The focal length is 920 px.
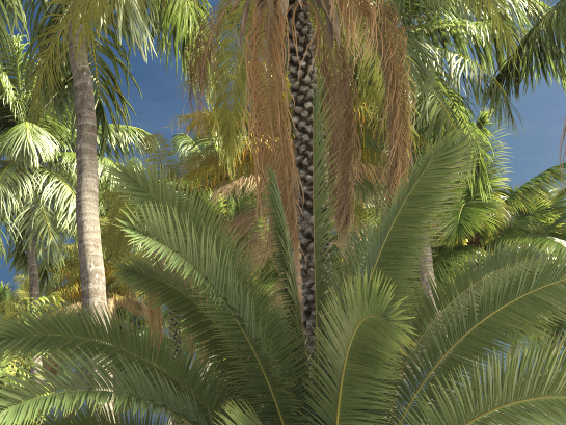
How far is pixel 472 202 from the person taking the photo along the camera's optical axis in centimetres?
2511

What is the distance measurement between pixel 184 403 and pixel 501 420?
1.94 metres

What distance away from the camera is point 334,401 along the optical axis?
18.5ft

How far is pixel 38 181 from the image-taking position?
29.8 metres

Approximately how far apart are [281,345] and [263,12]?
454cm

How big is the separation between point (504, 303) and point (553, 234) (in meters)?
24.9

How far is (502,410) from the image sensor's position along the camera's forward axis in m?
5.41

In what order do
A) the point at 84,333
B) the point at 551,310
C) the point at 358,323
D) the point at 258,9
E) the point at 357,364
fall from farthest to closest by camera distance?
the point at 258,9, the point at 84,333, the point at 551,310, the point at 357,364, the point at 358,323

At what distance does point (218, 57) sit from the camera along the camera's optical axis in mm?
11986

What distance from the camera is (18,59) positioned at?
103 ft

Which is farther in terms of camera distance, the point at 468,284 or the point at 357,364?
the point at 468,284

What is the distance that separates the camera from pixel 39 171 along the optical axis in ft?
104

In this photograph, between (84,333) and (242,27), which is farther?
(242,27)

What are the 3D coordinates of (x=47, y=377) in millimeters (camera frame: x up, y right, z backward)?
(-947, -1351, -5156)

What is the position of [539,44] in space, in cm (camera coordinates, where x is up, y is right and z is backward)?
(381, 579, -2177)

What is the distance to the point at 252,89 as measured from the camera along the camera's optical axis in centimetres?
859

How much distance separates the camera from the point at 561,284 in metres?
5.81

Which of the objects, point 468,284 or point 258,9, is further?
point 258,9

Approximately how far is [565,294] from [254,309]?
2056mm

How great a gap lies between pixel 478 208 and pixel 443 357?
1884cm

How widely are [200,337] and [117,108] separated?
32.8 ft

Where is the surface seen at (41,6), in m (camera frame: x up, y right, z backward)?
(3.71, -4.36, -16.46)

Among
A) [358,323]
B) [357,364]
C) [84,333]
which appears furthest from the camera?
[84,333]
